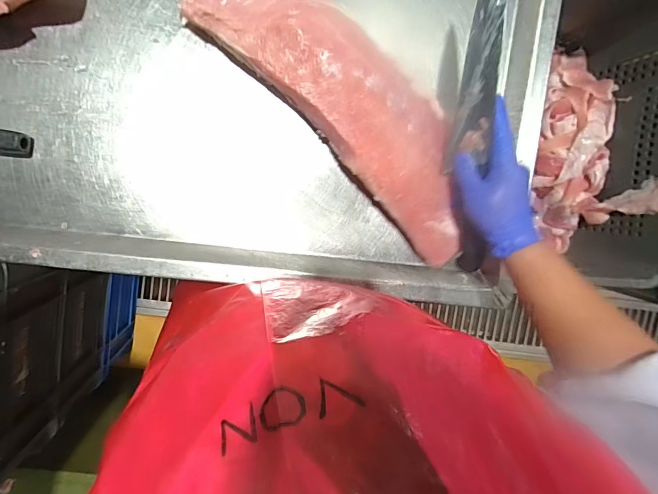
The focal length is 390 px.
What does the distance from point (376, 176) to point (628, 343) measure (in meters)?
0.297

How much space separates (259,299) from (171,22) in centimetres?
40.8

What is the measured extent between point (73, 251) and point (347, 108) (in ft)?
1.370

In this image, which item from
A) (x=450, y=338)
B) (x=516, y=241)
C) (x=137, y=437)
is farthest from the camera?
(x=516, y=241)

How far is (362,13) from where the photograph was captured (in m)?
0.536

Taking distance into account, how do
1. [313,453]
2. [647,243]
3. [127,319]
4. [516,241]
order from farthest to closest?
1. [127,319]
2. [647,243]
3. [516,241]
4. [313,453]

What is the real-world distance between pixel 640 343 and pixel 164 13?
655 millimetres

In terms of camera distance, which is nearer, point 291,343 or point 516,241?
point 291,343

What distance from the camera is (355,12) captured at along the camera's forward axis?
0.533 metres

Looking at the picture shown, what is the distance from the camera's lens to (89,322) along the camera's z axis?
1004 mm

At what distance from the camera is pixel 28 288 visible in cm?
72.9

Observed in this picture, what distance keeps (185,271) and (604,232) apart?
832 millimetres

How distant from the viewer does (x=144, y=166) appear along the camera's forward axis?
0.525 meters

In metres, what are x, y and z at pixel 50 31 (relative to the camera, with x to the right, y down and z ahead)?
(-0.388, -0.299, 0.489)

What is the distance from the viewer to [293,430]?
22.9cm

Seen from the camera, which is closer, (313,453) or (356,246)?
(313,453)

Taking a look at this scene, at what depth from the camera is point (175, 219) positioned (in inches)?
21.23

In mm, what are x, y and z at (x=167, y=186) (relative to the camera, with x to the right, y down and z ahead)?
(-236, -88, 536)

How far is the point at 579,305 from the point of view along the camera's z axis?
0.399 m

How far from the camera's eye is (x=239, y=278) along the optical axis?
0.541 metres

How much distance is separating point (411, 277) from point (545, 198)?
0.513m

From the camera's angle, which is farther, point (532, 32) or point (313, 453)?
point (532, 32)

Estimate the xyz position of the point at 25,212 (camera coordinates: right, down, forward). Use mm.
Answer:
(-430, -48, 504)
